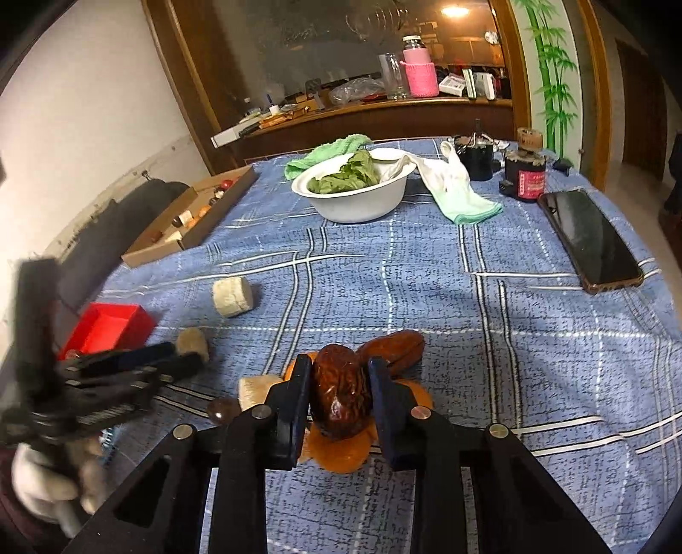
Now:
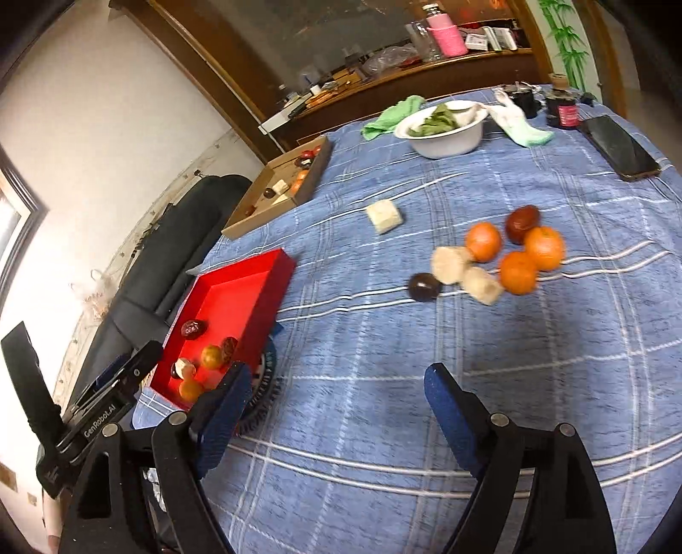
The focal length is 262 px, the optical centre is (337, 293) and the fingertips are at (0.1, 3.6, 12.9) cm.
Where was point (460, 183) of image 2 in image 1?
[334, 268]
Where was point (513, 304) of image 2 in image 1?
[325, 476]
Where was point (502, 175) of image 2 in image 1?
[392, 269]
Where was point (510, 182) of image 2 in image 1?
[399, 282]
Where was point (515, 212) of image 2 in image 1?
[384, 338]
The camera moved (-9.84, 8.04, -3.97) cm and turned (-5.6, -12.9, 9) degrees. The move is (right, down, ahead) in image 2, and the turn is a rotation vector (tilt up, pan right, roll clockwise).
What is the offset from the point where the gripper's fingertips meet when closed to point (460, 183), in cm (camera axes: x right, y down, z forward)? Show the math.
Same point in image 1: (334, 268)
Lens distortion: too large to triangulate
Estimated depth ≈ 25.7 cm
Right of the camera ≈ 14.1 cm
Down from the camera ≈ -12.7 cm
From the fingertips = (right, down, depth) − fingertips = (14.1, -12.7, 25.7) − (0.1, 3.6, 12.9) = (14.0, -16.3, 12.8) cm
Is that point where the fingertips would close? no
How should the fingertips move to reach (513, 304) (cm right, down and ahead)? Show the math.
Same point in image 1: (325, 476)
Lens distortion: too large to triangulate
Estimated depth ≈ 16.8 cm
Right of the camera ≈ 13.6 cm
Down from the camera ≈ 0.8 cm
From the fingertips = (right, down, depth) − fingertips = (13.6, 0.8, 16.8) − (0.1, 3.6, 12.9) = (13.5, -2.8, 3.9) cm
Is that point where the fingertips would close? no
